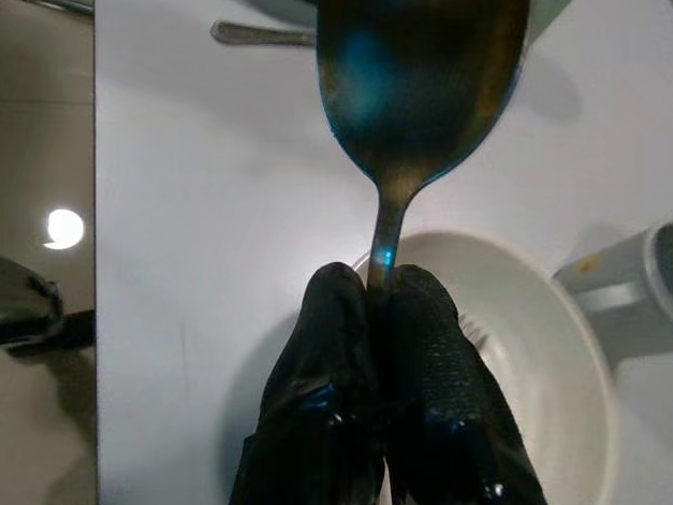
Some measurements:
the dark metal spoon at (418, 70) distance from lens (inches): 3.9
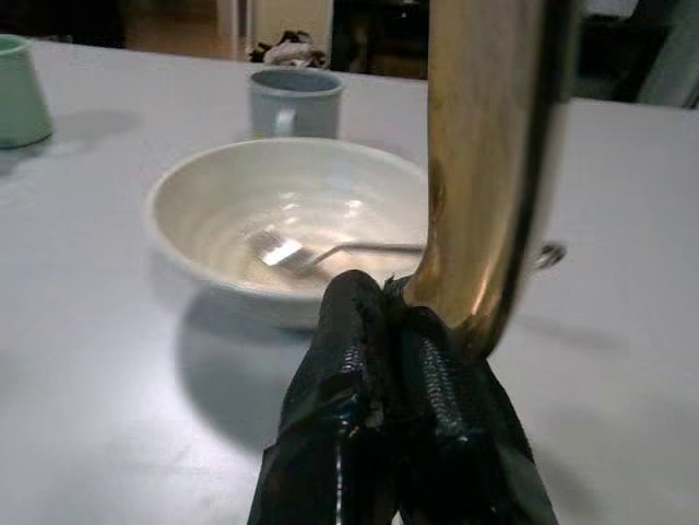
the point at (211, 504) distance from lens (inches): 6.5
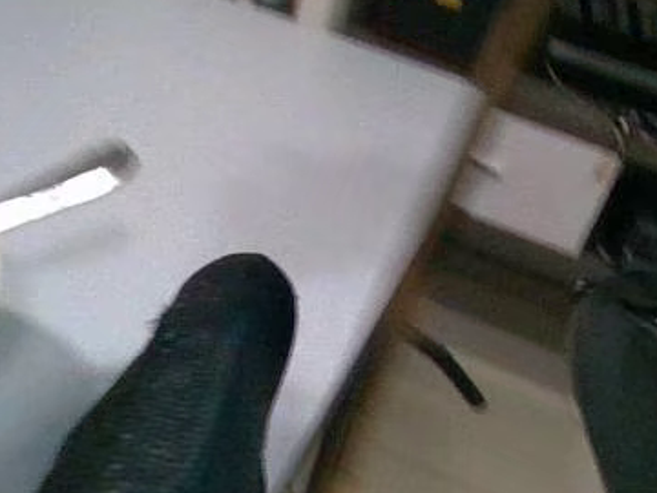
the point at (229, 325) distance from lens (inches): 3.1
